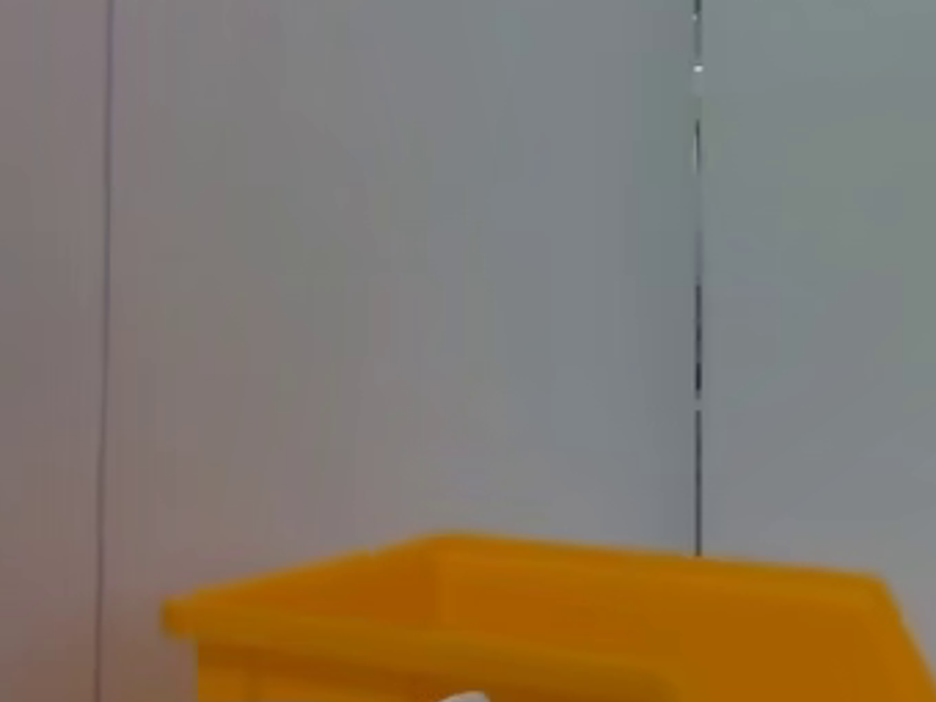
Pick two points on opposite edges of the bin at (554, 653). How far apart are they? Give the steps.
True size ≈ 22.5 cm
Opposite edges: (196, 670), (929, 670)
Apparent size = 929 - 196 = 733 px
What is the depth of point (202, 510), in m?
0.615
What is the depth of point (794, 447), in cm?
88.5
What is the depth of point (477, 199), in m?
0.756
